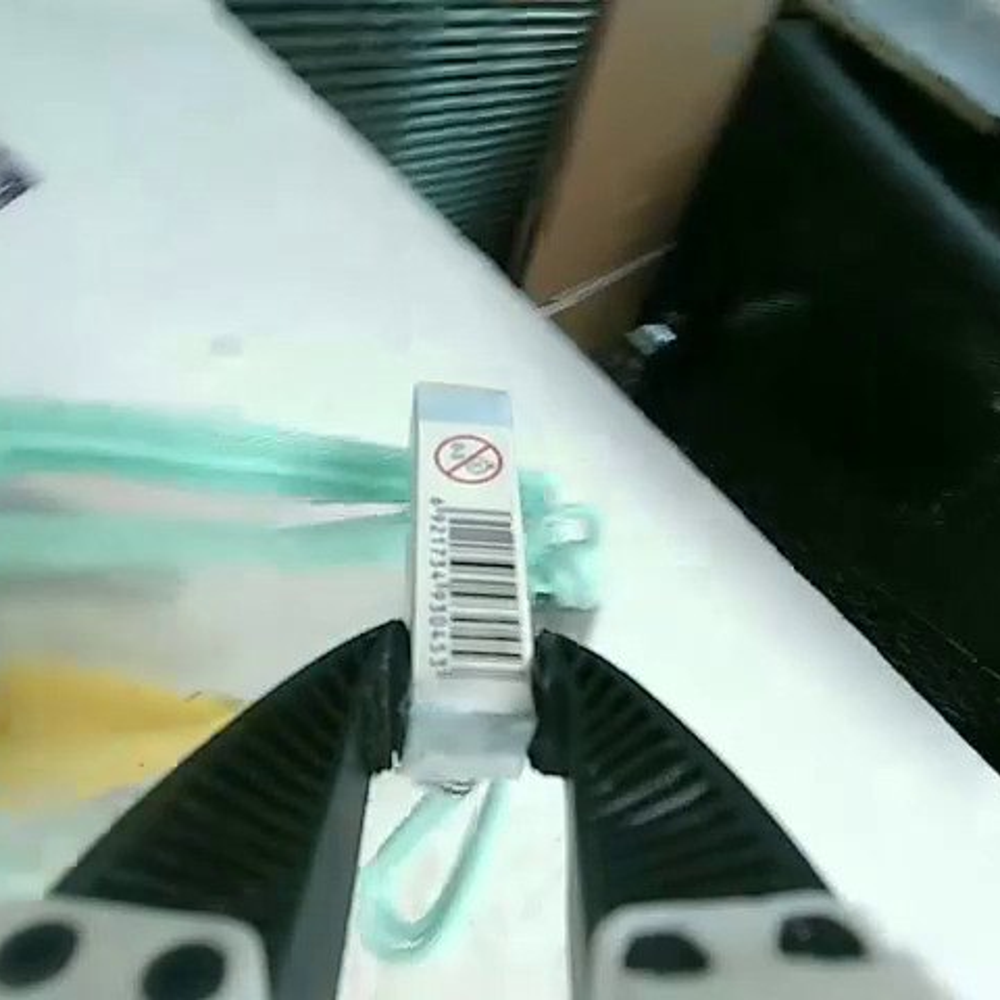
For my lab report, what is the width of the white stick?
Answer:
0.018 meters
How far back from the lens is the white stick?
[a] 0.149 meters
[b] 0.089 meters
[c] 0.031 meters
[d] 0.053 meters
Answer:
a
